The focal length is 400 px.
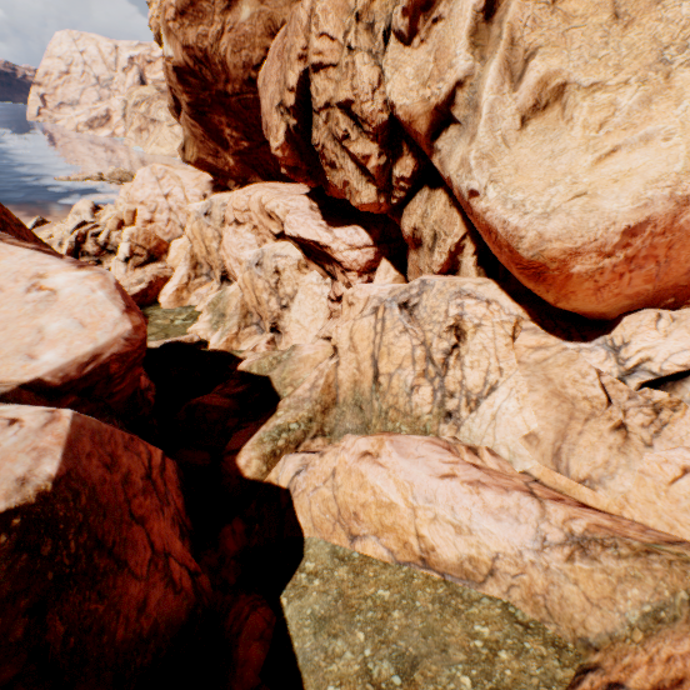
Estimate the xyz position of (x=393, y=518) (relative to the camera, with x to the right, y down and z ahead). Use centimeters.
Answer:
(127, 449, 1055)

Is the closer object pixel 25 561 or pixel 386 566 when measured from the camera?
pixel 25 561

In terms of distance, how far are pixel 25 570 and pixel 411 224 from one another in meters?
15.8

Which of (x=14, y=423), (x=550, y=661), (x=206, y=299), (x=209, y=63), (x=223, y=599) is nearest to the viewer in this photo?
(x=14, y=423)

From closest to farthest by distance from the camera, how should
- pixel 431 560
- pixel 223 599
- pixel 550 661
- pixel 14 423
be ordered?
pixel 14 423 → pixel 550 661 → pixel 431 560 → pixel 223 599

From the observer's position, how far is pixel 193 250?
36.9 meters

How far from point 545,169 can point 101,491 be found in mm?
12903

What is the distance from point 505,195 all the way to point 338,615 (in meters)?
11.4

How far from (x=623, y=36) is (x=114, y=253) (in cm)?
4370

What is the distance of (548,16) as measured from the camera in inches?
453

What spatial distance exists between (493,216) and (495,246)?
1.35 metres

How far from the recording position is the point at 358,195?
56.9 ft

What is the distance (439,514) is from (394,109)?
1322cm

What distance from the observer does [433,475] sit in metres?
11.0

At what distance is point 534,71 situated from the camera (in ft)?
35.3

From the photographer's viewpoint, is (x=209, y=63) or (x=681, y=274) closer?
(x=681, y=274)

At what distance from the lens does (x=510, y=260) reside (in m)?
11.8

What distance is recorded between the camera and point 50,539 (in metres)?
6.45

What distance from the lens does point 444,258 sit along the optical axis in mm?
15889

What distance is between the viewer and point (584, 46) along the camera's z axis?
36.3 feet

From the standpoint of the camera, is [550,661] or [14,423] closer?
[14,423]

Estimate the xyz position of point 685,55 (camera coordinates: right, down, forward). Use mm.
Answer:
(9611, -8161, 10768)

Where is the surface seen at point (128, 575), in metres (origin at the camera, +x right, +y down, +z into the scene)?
(-4.15, 4.41, 7.94)
